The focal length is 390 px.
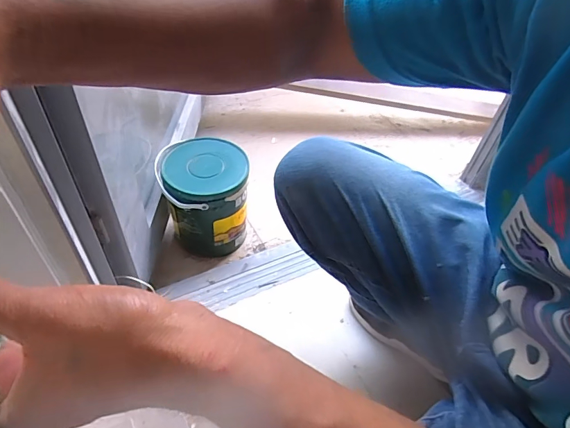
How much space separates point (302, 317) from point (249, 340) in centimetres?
53.1

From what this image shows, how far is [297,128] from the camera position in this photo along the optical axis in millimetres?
1193

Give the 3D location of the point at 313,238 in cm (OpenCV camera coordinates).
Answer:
(3.5, 3.0, 49.3)

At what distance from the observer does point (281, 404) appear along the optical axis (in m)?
0.188

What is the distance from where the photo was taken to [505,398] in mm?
362

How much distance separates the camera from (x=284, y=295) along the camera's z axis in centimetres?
75.4

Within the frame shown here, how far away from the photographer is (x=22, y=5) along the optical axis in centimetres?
17.2

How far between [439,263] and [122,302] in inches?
14.27

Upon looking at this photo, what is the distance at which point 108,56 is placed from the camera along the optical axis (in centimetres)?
21.3

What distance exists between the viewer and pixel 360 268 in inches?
18.98

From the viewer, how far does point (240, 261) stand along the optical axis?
830 millimetres

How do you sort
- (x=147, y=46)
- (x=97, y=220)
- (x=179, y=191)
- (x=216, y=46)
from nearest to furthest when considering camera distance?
(x=147, y=46) → (x=216, y=46) → (x=97, y=220) → (x=179, y=191)

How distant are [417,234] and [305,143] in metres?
0.174

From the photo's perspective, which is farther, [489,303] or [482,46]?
[489,303]

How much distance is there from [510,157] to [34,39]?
0.984 ft

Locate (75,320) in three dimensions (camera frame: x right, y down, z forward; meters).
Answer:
(-0.094, 0.048, 0.176)

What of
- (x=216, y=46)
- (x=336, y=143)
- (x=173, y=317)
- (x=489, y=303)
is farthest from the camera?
(x=336, y=143)

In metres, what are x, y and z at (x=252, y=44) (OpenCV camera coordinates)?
(-0.023, -0.120, 0.280)

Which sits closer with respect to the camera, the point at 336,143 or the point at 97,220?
the point at 336,143

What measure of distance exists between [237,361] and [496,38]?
0.818ft

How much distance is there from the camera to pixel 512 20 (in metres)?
0.236

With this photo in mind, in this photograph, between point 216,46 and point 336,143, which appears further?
point 336,143

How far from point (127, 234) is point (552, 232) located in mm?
595
